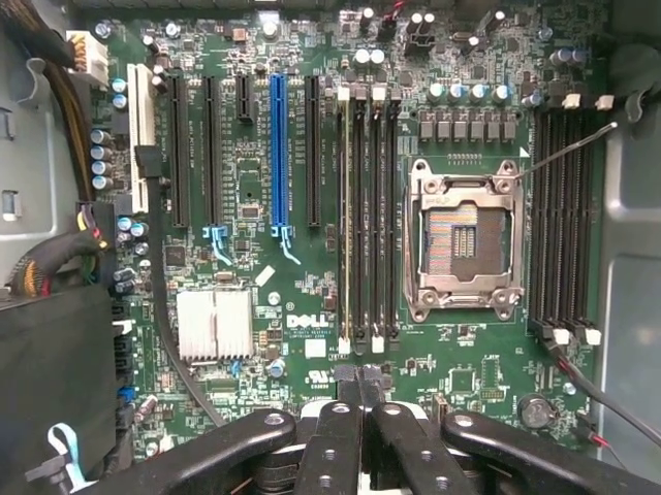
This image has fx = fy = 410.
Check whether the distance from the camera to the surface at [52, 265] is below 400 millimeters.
Yes
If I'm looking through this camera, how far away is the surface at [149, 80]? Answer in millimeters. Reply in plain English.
About 240 millimeters.
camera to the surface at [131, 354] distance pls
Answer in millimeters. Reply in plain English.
260 millimeters.
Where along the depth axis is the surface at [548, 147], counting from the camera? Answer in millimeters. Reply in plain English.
257 millimeters, roughly.
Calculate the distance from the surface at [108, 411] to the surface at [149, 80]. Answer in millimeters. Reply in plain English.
Roughly 195 millimeters in a straight line.
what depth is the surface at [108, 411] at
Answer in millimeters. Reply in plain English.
229 millimeters, roughly.
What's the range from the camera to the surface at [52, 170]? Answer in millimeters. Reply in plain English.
It's about 223 millimeters away.
